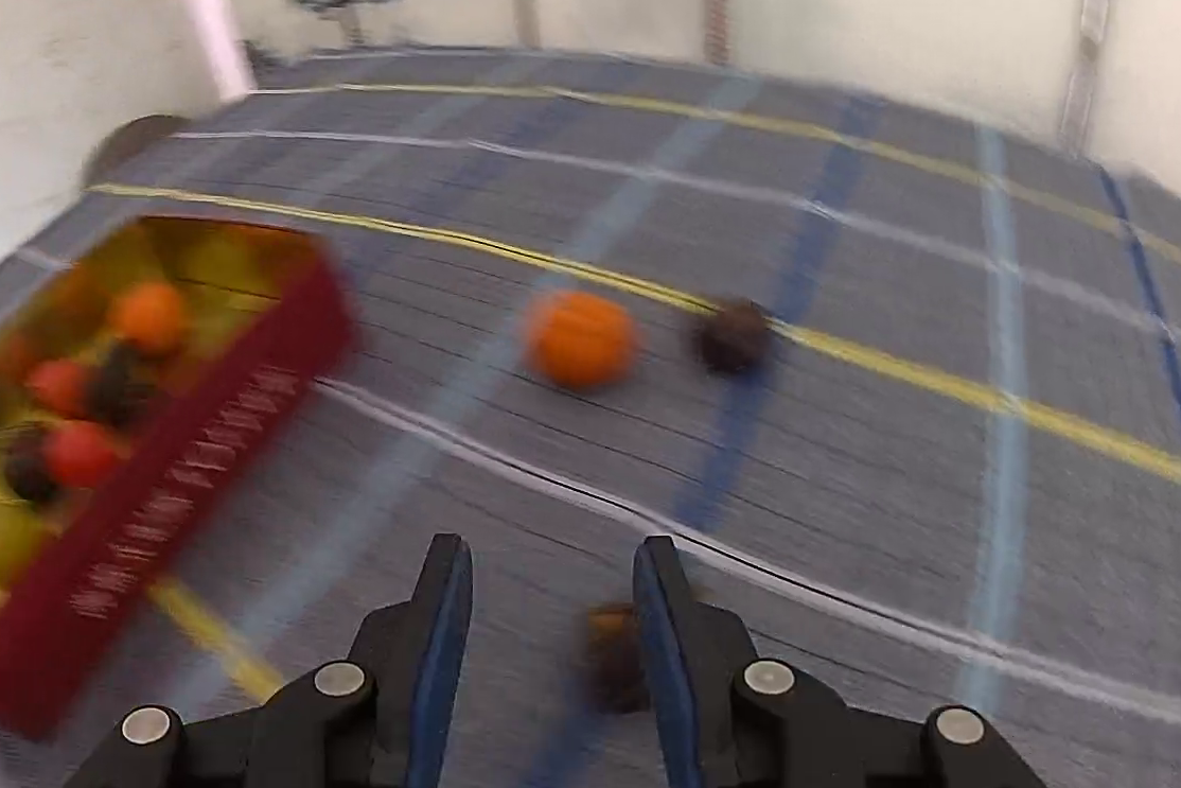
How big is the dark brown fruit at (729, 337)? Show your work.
Real span ≈ 2.9 cm
Endpoints: (694, 337), (772, 337)
Span in pixels = 772 − 694 = 78 px
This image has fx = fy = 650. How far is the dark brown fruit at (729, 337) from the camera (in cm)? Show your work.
Depth = focal length × real span ÷ span in pixels = 650 × 2.9 ÷ 78 = 24.2 cm
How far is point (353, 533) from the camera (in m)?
0.209
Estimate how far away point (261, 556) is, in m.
0.204
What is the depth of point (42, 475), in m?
0.232
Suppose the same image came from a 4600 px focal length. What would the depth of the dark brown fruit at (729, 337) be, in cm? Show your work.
Depth = focal length × real span ÷ span in pixels = 4600 × 2.9 ÷ 78 = 171.0 cm
